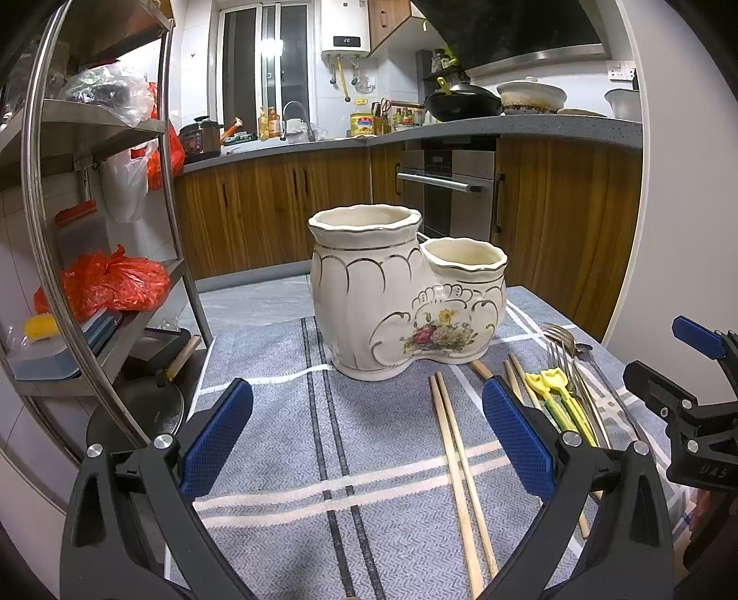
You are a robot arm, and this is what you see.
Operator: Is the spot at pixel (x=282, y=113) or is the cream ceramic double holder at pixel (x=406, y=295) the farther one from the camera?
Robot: The spot at pixel (x=282, y=113).
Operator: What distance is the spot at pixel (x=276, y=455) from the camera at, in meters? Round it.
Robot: ~0.17 m.
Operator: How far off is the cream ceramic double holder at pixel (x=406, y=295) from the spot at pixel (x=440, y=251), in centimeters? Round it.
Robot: ~9 cm.
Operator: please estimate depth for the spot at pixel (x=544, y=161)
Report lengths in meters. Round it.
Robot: ~0.43 m.
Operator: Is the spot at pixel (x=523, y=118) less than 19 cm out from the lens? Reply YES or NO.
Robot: NO.
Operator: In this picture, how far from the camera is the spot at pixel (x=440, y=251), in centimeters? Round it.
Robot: ~26 cm.
